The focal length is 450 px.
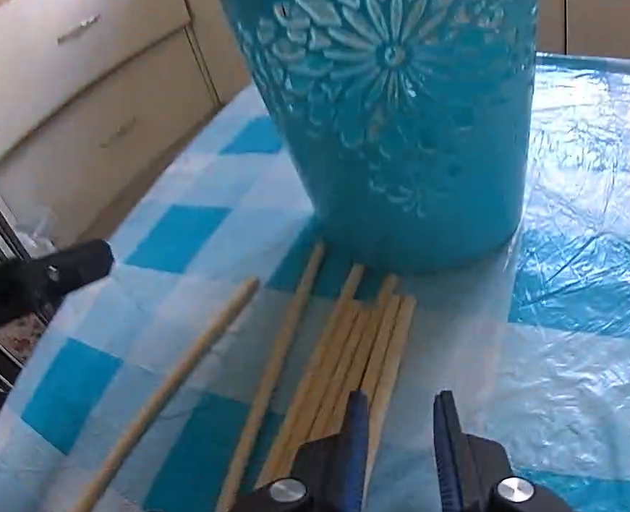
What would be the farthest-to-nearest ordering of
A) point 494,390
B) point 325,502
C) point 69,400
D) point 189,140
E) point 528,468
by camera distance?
point 189,140, point 69,400, point 494,390, point 528,468, point 325,502

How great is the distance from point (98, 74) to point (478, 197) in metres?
1.195

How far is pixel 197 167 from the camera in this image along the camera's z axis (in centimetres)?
32.2

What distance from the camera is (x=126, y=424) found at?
172mm

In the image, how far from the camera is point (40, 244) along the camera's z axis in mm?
725

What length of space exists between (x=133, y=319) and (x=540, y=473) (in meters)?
0.201

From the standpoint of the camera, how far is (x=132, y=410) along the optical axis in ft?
0.580

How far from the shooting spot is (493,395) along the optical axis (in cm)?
13.5

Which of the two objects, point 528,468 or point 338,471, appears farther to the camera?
point 528,468

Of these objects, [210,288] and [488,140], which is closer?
[488,140]

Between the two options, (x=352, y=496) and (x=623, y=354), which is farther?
(x=623, y=354)

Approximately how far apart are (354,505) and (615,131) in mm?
262

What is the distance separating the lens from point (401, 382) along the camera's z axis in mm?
150

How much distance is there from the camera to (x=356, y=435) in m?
0.096

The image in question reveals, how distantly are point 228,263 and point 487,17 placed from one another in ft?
0.553

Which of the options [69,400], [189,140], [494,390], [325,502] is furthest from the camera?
[189,140]

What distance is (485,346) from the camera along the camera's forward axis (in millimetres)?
151

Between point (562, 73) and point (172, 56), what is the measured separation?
1.265 meters

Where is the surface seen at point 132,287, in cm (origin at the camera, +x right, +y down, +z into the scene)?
(-10.6, 1.6, 24.1)

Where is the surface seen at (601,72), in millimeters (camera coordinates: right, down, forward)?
(218, -154, 279)

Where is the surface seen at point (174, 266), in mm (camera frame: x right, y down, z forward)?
(-80, 5, 243)

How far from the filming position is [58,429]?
18.0 cm

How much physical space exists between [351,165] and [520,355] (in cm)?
9.0
